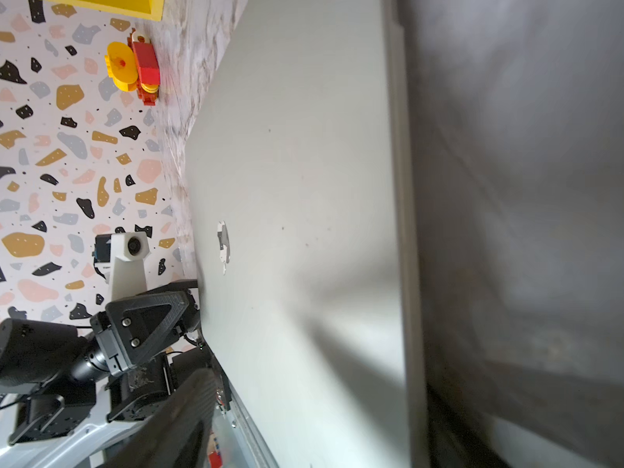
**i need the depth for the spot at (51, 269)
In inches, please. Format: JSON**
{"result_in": 23.2}

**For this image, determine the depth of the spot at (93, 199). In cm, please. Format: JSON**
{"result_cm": 61.7}

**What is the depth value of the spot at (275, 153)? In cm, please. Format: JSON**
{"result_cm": 11.4}

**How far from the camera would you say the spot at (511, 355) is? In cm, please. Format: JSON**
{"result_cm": 6.6}

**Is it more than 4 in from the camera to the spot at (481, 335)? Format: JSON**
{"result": false}

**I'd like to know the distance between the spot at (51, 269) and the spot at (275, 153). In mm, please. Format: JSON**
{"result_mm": 764}

